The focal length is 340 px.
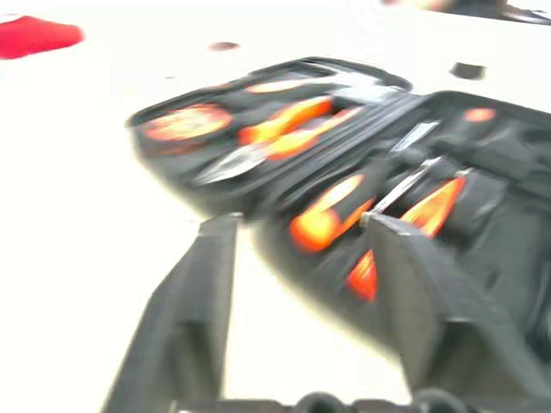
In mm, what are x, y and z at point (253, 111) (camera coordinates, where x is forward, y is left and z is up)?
(260, 17, 75)

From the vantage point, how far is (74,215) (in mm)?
202

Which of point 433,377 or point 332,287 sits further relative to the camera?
point 332,287

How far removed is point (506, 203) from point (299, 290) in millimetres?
142

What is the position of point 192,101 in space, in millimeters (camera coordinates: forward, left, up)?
(271, 67, 86)

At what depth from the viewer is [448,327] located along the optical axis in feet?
0.296

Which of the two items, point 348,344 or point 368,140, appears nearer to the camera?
point 348,344

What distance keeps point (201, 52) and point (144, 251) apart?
1.176ft

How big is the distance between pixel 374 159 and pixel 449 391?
0.471ft

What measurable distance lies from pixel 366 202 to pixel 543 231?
0.099m

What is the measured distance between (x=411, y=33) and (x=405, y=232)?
536mm

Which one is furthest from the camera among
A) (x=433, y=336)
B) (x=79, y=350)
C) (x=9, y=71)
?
(x=9, y=71)

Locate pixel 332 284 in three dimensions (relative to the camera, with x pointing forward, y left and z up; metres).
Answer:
(0.145, -0.024, -0.033)

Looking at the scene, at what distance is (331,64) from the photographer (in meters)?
0.346

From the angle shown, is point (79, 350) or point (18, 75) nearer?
point (79, 350)

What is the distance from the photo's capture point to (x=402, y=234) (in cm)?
11.6

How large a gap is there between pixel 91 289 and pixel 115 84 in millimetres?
276

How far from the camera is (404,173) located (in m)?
0.208

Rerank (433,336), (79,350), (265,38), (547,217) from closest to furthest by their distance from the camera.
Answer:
(433,336), (79,350), (547,217), (265,38)

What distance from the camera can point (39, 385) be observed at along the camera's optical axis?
5.09 inches

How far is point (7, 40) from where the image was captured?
1.195ft

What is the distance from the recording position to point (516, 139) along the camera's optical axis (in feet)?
0.775

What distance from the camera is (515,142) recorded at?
23.3 cm
